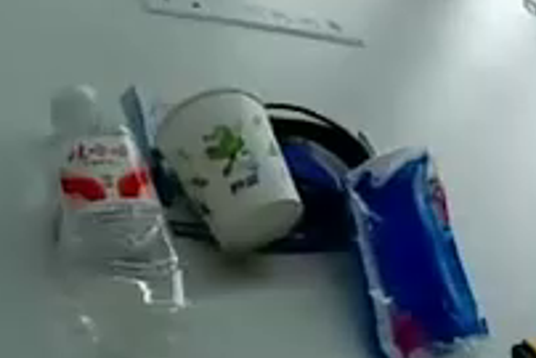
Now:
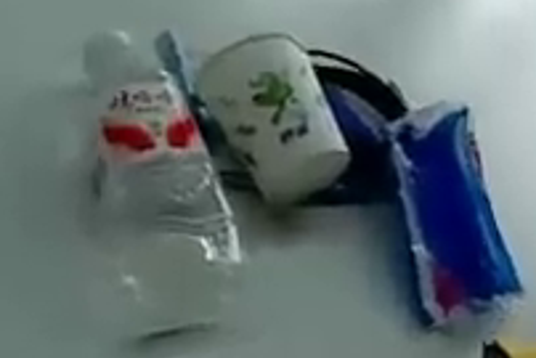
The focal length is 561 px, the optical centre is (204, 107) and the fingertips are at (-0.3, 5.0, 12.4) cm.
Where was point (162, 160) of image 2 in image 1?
[115, 209]
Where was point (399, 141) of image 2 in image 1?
[357, 189]
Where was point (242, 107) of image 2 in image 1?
[197, 159]
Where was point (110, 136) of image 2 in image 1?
[66, 187]
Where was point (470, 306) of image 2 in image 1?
[432, 349]
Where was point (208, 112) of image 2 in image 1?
[168, 164]
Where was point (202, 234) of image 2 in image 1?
[147, 279]
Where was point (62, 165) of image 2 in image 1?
[29, 211]
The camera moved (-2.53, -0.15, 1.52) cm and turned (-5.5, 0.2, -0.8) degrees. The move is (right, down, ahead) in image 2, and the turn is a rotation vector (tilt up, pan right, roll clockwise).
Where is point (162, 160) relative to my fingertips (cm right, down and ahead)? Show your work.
Same point in image 1: (115, 209)
Lens distortion: small
Corrected for the turn = (115, 209) rotated by (5.5, -0.2, 0.8) degrees = (113, 153)
Disparity in x = 113 - 162 = -49 px
Pixels from centre = 113 - 204 = -91 px
Depth = (focal length × move right - pixels from centre × move ahead) / disparity = (561 × (-2.53) - (-91) × 1.52) / (-49) = (-1419.33 - (-138.32)) / (-49) = -1281.01 / (-49) = 26.1 cm
Right of the camera = (x - centre x) × depth / focal length = (162 - 204) × 26.1 / 561 = -2.0 cm
Down from the camera = (y - centre y) × depth / focal length = (160 - 107) × 26.1 / 561 = 2.5 cm
From the fingertips = (right, down, depth) - fingertips = (-2.0, 2.5, 26.1) - (-0.3, 5.0, 12.4) = (-1.7, -2.5, 13.7) cm
Between the fingers? no
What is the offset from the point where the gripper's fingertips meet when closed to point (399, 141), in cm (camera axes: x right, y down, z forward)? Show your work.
Same point in image 1: (357, 189)
Lens distortion: too large to triangulate
Depth by eye ≈ 33.7 cm
Right of the camera ≈ 12.3 cm
Down from the camera ≈ 2.2 cm
From the fingertips = (right, down, depth) - fingertips = (12.3, 2.2, 33.7) - (-0.3, 5.0, 12.4) = (12.6, -2.8, 21.3) cm
Between the fingers? no
